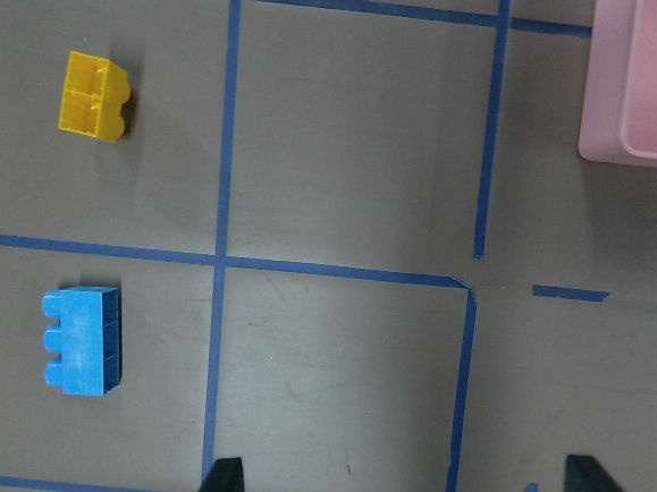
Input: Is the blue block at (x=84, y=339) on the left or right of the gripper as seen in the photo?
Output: left
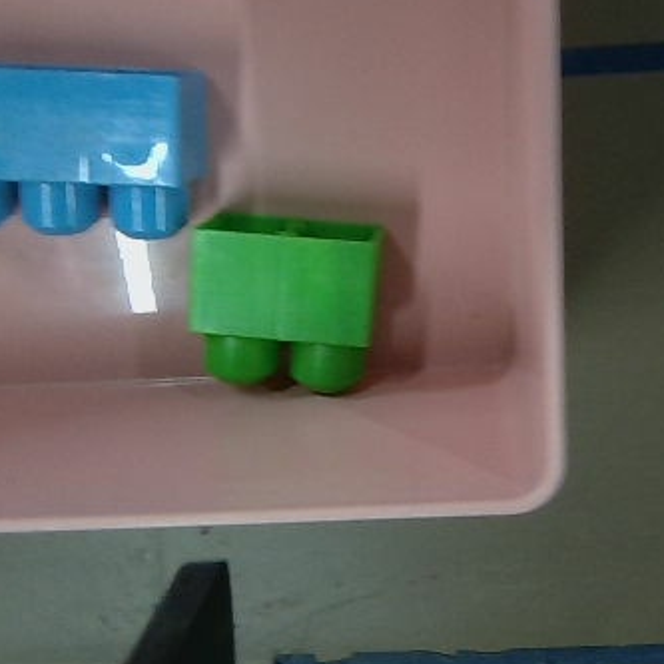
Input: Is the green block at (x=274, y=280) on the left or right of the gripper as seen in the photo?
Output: left
